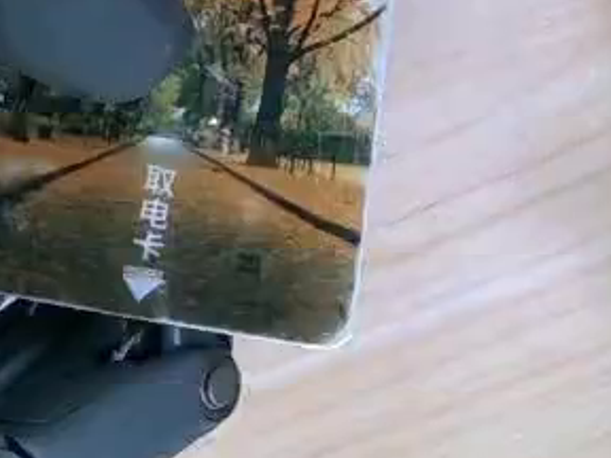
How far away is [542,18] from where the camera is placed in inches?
7.75

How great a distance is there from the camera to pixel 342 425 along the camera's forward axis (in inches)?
8.87

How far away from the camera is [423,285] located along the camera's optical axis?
21.5 centimetres

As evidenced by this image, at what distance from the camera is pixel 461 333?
0.222 meters

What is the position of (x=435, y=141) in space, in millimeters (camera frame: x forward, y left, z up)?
(202, -27, 19)

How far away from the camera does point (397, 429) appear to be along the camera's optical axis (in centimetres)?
22.9

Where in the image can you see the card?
(247, 75)

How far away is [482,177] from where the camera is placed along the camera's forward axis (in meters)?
0.208

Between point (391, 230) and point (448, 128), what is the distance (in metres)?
0.025

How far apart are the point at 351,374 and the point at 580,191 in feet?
0.216

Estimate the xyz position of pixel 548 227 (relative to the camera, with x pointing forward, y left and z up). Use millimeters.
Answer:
(216, -53, 1)

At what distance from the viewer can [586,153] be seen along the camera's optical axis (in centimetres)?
21.1

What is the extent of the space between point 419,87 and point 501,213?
3.6 cm

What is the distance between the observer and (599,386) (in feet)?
0.774
